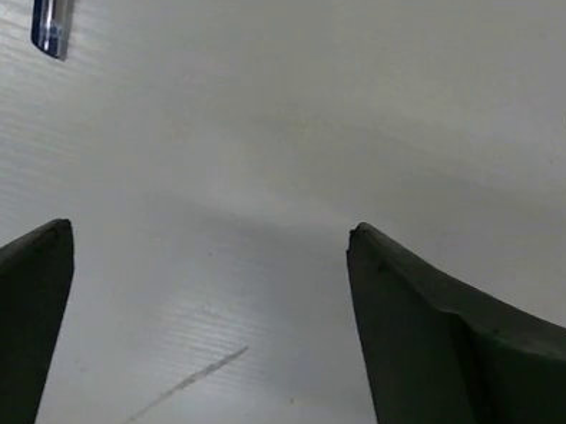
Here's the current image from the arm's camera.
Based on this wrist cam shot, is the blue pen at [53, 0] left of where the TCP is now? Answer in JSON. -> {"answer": true}
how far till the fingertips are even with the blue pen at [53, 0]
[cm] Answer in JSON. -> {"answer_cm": 11.3}
